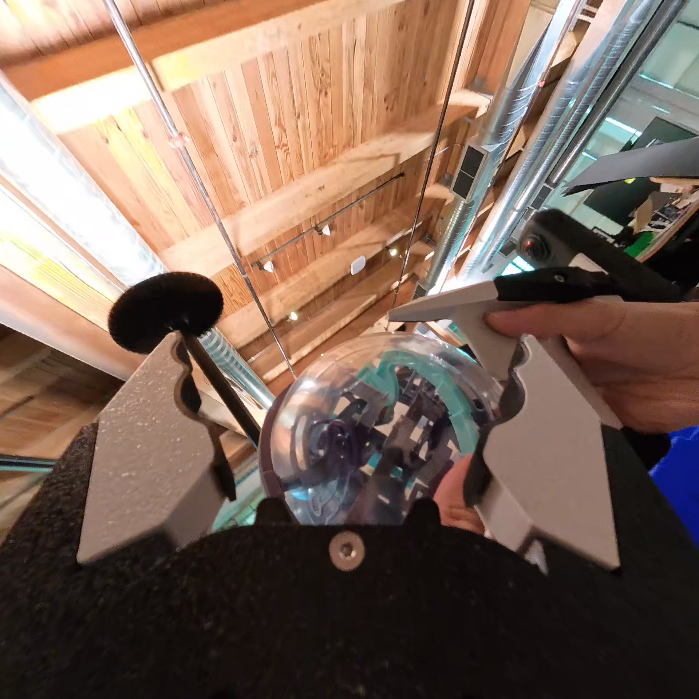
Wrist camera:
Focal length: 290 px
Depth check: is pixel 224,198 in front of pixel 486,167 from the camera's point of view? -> yes
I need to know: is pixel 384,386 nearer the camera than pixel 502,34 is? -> yes
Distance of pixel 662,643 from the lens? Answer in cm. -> 4
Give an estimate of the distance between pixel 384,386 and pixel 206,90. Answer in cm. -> 272
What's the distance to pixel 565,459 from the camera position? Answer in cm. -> 7
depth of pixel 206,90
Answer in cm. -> 198
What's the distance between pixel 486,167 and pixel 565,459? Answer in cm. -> 452
